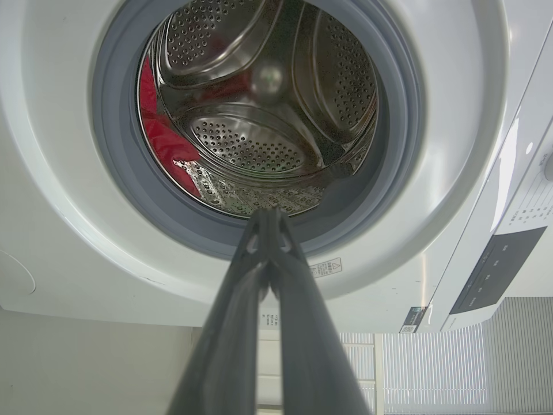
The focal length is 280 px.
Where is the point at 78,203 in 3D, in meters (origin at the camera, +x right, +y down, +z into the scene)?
(-0.254, -0.005, 0.358)

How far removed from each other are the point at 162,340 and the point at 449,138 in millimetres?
1297

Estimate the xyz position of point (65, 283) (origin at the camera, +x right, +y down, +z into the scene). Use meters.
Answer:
(-0.319, 0.115, 0.423)

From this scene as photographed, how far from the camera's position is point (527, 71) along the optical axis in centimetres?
24.0

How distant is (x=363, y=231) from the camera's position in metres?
0.365

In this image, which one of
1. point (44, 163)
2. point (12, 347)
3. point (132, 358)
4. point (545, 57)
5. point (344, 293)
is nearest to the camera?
point (545, 57)

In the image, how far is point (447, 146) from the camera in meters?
0.296

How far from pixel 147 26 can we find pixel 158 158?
210 millimetres

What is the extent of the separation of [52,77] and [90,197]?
0.144m

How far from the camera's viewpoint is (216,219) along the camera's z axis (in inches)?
16.98

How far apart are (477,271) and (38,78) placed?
1.853 ft

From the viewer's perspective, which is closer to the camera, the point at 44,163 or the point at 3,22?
the point at 3,22

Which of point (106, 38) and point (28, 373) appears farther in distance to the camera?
point (28, 373)

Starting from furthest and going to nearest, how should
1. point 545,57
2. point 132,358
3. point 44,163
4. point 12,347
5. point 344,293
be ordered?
point 132,358
point 12,347
point 344,293
point 44,163
point 545,57

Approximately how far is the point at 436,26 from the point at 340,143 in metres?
0.449

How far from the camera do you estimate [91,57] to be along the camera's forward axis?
0.264 metres

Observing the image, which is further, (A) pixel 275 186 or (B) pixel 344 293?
(A) pixel 275 186

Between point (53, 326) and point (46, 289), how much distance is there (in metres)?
0.289

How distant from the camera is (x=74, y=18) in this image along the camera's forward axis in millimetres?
245

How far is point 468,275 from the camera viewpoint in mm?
380

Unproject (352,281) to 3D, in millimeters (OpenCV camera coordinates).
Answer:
(107, 104, 403)

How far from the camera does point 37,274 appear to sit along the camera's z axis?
0.417 meters

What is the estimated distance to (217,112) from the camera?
2.217 ft
